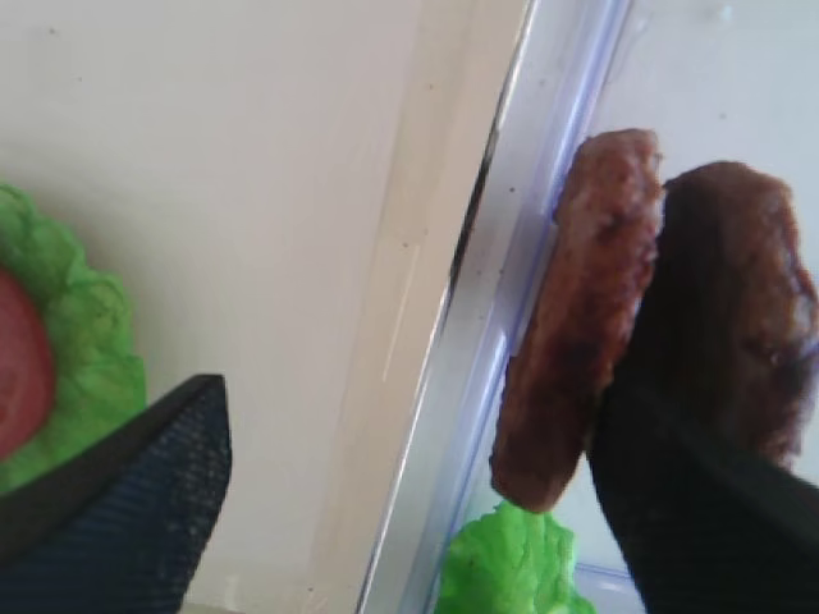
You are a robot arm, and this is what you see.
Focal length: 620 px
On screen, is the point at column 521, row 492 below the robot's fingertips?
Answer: yes
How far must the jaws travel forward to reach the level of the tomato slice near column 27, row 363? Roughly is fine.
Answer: 6 cm
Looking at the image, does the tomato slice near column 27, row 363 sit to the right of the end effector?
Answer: no
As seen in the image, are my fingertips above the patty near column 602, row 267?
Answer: no
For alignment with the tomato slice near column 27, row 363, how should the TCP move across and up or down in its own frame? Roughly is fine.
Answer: left by 11 cm, down by 2 cm
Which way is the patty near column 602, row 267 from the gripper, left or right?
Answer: right
